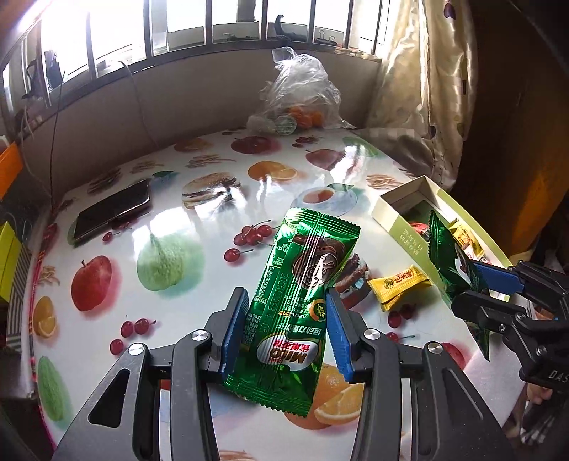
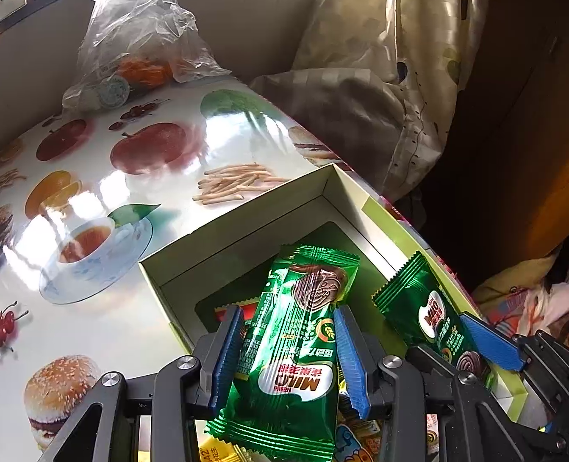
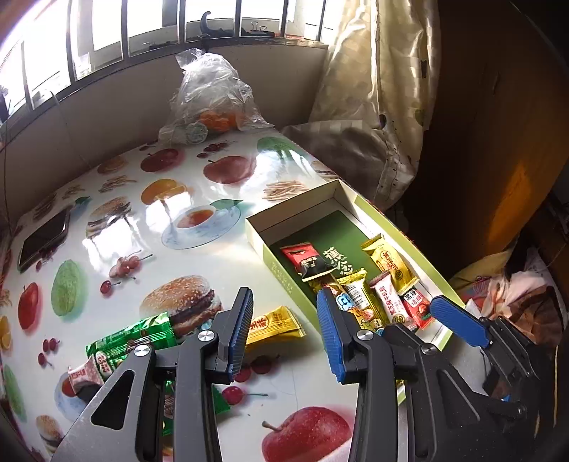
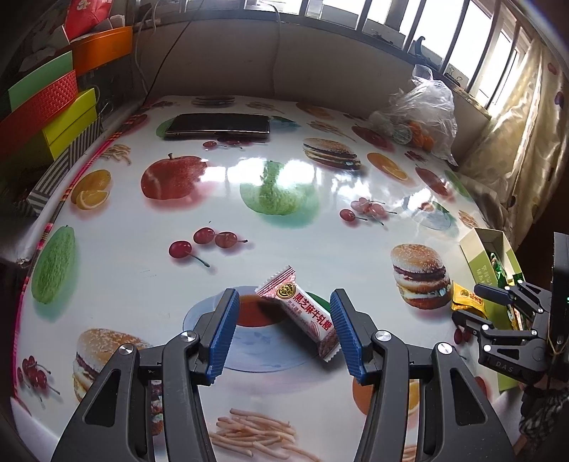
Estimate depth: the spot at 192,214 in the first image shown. Its depth is about 28.1 cm.
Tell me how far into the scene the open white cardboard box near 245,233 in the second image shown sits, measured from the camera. Around 17.2 cm.
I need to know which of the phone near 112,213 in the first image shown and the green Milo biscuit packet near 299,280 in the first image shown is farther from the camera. The farther one is the phone.
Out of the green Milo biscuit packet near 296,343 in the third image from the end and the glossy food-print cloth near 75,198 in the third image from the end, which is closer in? Closer: the green Milo biscuit packet
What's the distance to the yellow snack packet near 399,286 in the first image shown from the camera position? Maybe 20.4 cm.
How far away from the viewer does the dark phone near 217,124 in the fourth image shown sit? Close to 29.3 cm.
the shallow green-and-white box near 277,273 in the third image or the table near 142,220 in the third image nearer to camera The shallow green-and-white box sits closer.
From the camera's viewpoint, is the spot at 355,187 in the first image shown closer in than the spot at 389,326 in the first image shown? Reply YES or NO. NO
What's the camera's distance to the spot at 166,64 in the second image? Looks like 26.5 cm.
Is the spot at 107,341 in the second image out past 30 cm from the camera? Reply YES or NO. NO
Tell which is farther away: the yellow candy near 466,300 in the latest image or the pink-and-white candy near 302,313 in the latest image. I think the yellow candy.
